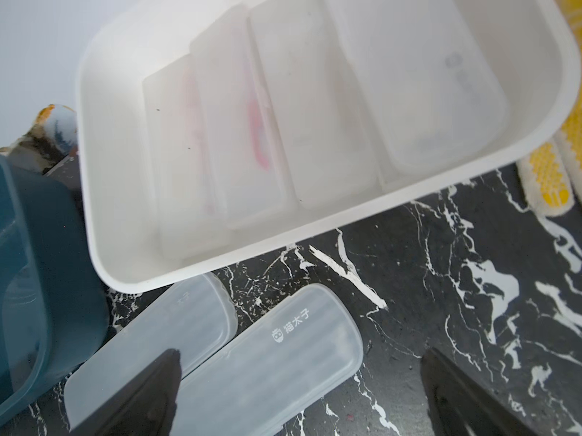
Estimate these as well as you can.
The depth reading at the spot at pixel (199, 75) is 27.8 centimeters.
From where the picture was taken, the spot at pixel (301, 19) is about 23.7 centimeters away.
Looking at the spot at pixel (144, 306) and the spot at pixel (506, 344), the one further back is the spot at pixel (144, 306).
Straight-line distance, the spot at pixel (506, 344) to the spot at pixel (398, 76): 20.6 centimeters.
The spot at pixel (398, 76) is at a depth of 19.0 centimeters.
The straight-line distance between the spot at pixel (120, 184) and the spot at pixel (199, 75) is 13.7 centimeters.
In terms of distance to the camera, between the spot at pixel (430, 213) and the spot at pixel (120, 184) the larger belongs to the spot at pixel (120, 184).
